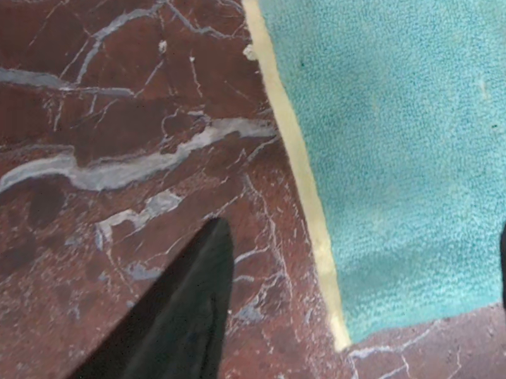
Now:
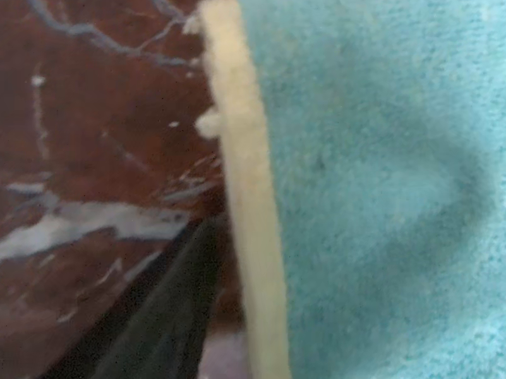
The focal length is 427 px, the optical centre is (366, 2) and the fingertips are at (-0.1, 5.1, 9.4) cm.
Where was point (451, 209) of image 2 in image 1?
[413, 102]
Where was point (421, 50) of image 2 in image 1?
out of view
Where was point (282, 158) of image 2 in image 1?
[282, 62]
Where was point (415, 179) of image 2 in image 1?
[378, 80]
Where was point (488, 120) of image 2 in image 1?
[424, 38]
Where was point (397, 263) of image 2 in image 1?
[380, 138]
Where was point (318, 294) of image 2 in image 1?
[327, 151]
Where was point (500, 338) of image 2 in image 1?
[472, 194]
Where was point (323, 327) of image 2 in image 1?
[335, 173]
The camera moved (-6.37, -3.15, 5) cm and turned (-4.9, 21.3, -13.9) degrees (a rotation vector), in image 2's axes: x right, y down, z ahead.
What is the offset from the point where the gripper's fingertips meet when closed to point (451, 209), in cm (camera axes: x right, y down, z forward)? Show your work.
Match in image 1: (413, 102)
Lens distortion: small
Corrected for the turn = (413, 102) rotated by (4.9, -21.3, 13.9) degrees = (231, 56)
Parallax in x = 231 - 451 = -220 px
Pixels from centre = 231 - 366 = -135 px
Depth = (focal length * move right - pixels from centre * move ahead) / parallax = (427 * (-6.37) - (-135) * 5) / (-220) = (-2719.99 - (-675)) / (-220) = -2044.99 / (-220) = 9.3 cm
Right of the camera: about 1.9 cm
Down from the camera: about 4.2 cm
Offset = (right, down, depth) - fingertips = (1.9, 4.2, 9.3) - (-0.1, 5.1, 9.4) = (2.0, -0.9, -0.1) cm
Between the fingers? yes
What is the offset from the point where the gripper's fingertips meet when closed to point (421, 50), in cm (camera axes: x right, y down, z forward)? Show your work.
Match in image 1: out of view, so can't triangulate
Depth: about 9.2 cm
Right of the camera = (x - centre x) * depth / focal length = (421 - 366) * 9.2 / 427 = 1.2 cm
Down from the camera = (y - centre y) * depth / focal length = (50 - 2) * 9.2 / 427 = 1.0 cm
Offset = (right, down, depth) - fingertips = (1.2, 1.0, 9.2) - (-0.1, 5.1, 9.4) = (1.3, -4.1, -0.2) cm
Between the fingers? no
